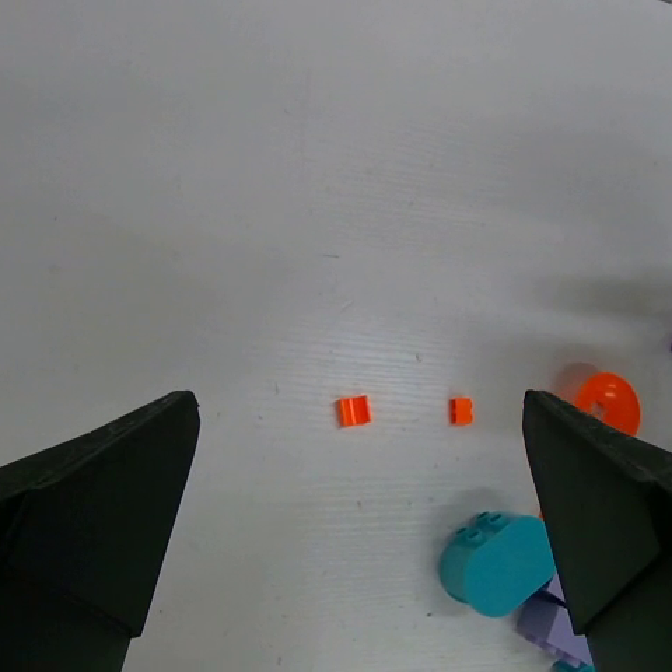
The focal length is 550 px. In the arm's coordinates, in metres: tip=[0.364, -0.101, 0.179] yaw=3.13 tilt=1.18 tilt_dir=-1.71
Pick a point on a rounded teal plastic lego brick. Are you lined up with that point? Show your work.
Rounded teal plastic lego brick: pixel (496, 560)
Where the gripper would land if it went straight down: (283, 449)
Offset right in the picture ≈ 0.112 m
Offset up in the picture ≈ -0.060 m
Picture right, in the arm's axes = (cos(yaw), sin(yaw)) = (cos(3.13), sin(3.13)) = (-1.000, 0.012)
Picture up, in the arm's axes = (-sin(yaw), cos(yaw)) = (-0.012, -1.000)
Move = offset right × picture right + offset up × picture up = 0.112 × (-1.000, 0.012) + (-0.060) × (-0.012, -1.000) = (-0.111, 0.061) m
New position = tip + move = (0.364, -0.101) + (-0.111, 0.061) = (0.253, -0.040) m
Length of the move = √((-0.111)² + 0.061²) = 0.127 m
Lined up (within 0.02 m)? 0.127 ≥ 0.02, so no
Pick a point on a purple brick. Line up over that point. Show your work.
Purple brick: pixel (543, 623)
Where the gripper would land if it went straight down: (283, 449)
Offset right in the picture ≈ 0.144 m
Offset up in the picture ≈ -0.095 m
Picture right, in the arm's axes = (cos(yaw), sin(yaw)) = (cos(3.13), sin(3.13)) = (-1.000, 0.012)
Picture up, in the arm's axes = (-sin(yaw), cos(yaw)) = (-0.012, -1.000)
Move = offset right × picture right + offset up × picture up = 0.144 × (-1.000, 0.012) + (-0.095) × (-0.012, -1.000) = (-0.143, 0.097) m
New position = tip + move = (0.364, -0.101) + (-0.143, 0.097) = (0.221, -0.004) m
Length of the move = √((-0.143)² + 0.097²) = 0.173 m
Already lined up (within 0.02 m)? 0.173 ≥ 0.02, so no
